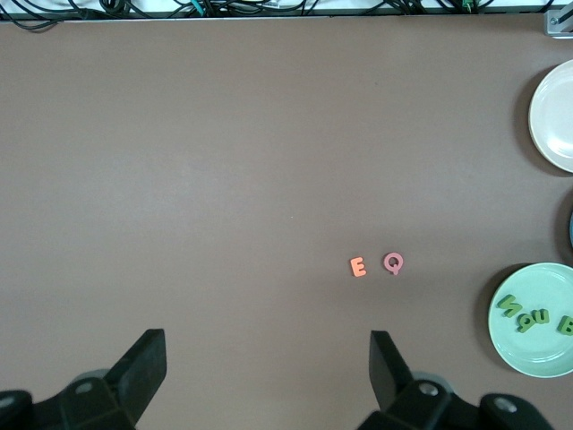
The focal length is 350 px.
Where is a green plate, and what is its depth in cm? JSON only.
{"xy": [540, 353], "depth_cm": 61.5}
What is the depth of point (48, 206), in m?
0.608
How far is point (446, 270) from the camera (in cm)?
61.6
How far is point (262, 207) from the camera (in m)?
0.611
